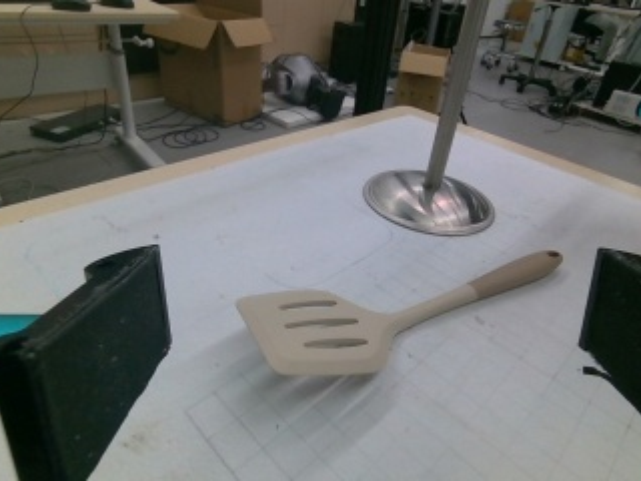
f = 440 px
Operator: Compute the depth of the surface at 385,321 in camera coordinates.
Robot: about 12.3 inches
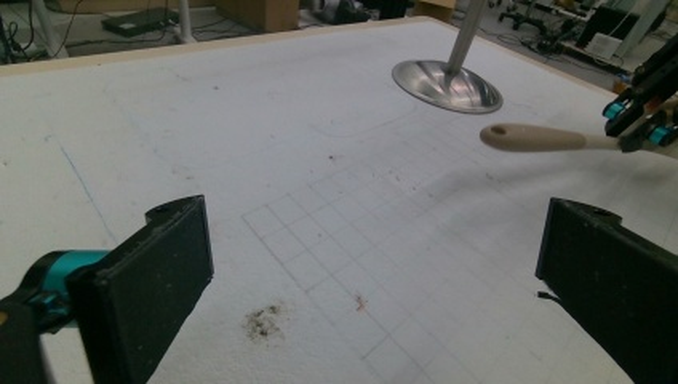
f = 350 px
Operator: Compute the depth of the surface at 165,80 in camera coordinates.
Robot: about 13.9 inches
